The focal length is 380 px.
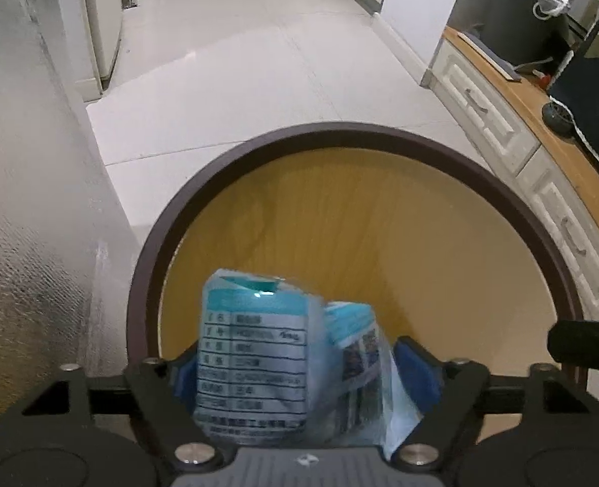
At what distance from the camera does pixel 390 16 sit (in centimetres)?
130.8

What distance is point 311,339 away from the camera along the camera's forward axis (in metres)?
0.110

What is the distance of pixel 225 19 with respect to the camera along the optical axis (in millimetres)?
1331

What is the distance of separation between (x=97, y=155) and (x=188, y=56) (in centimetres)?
94.5

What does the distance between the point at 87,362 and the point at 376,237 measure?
0.912 ft

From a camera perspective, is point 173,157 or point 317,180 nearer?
point 317,180

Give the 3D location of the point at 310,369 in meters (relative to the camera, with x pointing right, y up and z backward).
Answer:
(0.003, -0.037, -0.108)

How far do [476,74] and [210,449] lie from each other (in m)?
1.189

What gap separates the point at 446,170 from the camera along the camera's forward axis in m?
0.244

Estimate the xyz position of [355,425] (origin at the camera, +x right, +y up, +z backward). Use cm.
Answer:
(1.8, -5.8, -11.1)

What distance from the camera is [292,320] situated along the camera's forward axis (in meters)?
0.110

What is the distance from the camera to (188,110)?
3.260 ft

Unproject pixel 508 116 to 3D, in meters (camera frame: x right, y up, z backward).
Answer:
(0.580, 0.359, -0.899)

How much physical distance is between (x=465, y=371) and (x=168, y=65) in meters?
1.285

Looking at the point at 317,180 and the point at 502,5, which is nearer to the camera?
the point at 317,180

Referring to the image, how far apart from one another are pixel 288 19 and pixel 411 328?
1.450 m

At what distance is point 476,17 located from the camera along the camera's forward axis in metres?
0.977

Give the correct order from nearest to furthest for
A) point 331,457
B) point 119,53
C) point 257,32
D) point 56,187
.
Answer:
point 331,457
point 56,187
point 119,53
point 257,32

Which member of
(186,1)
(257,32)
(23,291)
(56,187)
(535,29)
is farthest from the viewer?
(186,1)

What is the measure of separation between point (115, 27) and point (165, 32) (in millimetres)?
221

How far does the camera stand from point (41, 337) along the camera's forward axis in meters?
0.215

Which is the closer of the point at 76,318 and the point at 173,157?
the point at 76,318

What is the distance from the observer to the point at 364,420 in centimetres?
11.2
